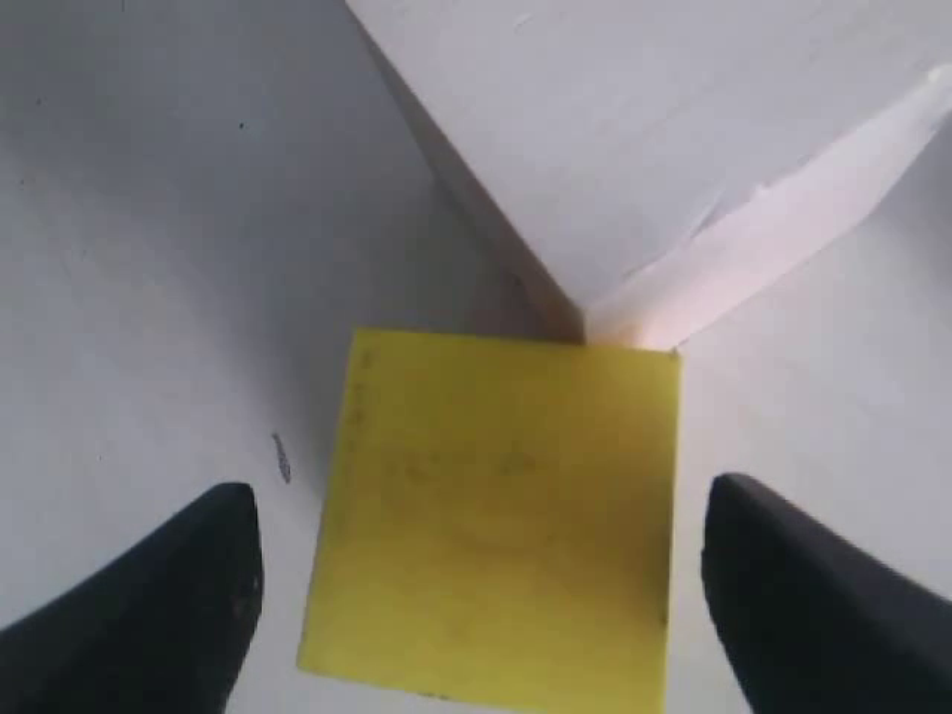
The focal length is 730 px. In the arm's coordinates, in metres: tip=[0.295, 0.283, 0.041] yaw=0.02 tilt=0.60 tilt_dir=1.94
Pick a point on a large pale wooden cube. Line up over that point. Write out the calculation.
Large pale wooden cube: pixel (652, 155)
Spot straight below the gripper: (483, 534)
Offset right in the picture ≈ 0.028 m
Offset up in the picture ≈ 0.057 m
Picture right, in the arm's axes = (cos(yaw), sin(yaw)) = (cos(0.02), sin(0.02)) = (1.000, 0.020)
Picture up, in the arm's axes = (-sin(yaw), cos(yaw)) = (-0.020, 1.000)
Move = offset right * picture right + offset up * picture up = 0.028 * (1.000, 0.020) + 0.057 * (-0.020, 1.000) = (0.027, 0.058) m
Target = tip + move = (0.295, 0.283) + (0.027, 0.058) = (0.322, 0.341) m
Length of the move = sqrt(0.027^2 + 0.058^2) = 0.064 m
Lined up before moving (within 0.02 m)? 0.064 >= 0.02, so no
